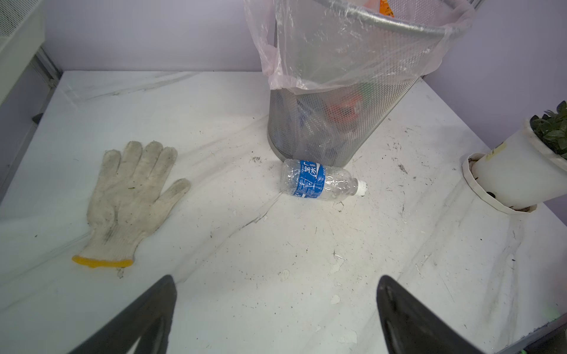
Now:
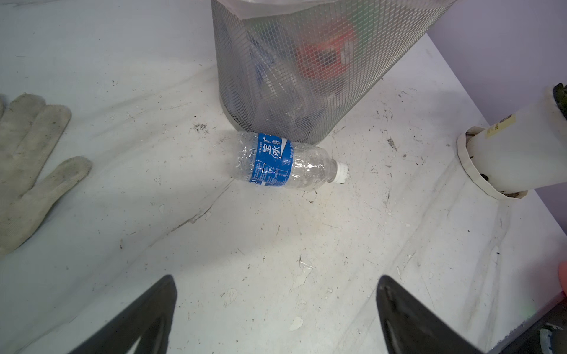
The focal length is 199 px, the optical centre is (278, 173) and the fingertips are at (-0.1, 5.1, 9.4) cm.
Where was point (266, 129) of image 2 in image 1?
[304, 157]
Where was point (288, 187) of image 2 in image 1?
[321, 199]
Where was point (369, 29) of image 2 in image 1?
[369, 96]
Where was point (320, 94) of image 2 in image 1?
[342, 131]
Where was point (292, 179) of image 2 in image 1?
[325, 191]
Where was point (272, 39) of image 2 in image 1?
[311, 102]
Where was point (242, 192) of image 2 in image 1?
[288, 203]
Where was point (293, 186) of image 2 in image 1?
[325, 199]
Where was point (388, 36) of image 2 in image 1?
[380, 98]
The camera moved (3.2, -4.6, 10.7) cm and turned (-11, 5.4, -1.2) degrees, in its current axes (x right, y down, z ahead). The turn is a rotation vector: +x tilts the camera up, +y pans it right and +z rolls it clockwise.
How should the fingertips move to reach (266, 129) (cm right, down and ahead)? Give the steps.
In image 1: (304, 157)
Lens distortion: small
With the camera's turn undone = (304, 157) rotated by (11, -5.4, 1.2) degrees = (286, 118)
Disparity in x = 286 − 266 = 20 px
Pixels from centre = 286 − 278 = 8 px
Depth = (focal length × move right − pixels from centre × move ahead) ÷ disparity = (199 × 3.2 − 8 × 10.7) ÷ 20 = (636.8 − 85.6) ÷ 20 = 551.2 ÷ 20 = 27.6 cm
Right of the camera ≈ -1.6 cm
Down from the camera ≈ -5.8 cm
Offset = (right, down, depth) − fingertips = (-1.6, -5.8, 27.6) − (-0.1, 5.1, 9.4) = (-1.5, -10.9, 18.2) cm
Between the fingers? no
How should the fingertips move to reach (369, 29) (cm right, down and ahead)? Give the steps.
In image 1: (369, 96)
Lens distortion: small
With the camera's turn undone = (369, 96) rotated by (11, -5.4, 1.2) degrees = (357, 54)
Disparity in y = 54 − 29 = 25 px
Pixels from centre = 54 − 173 = -119 px
Depth = (focal length × move down − pixels from centre × move ahead) ÷ disparity = (199 × (-4.6) − (-119) × 10.7) ÷ 25 = (-915.4 − (-1273.3)) ÷ 25 = 357.9 ÷ 25 = 14.3 cm
Right of the camera ≈ 6.6 cm
Down from the camera ≈ -9.8 cm
Offset = (right, down, depth) − fingertips = (6.6, -9.8, 14.3) − (-0.1, 5.1, 9.4) = (6.7, -14.9, 4.9) cm
Between the fingers? no
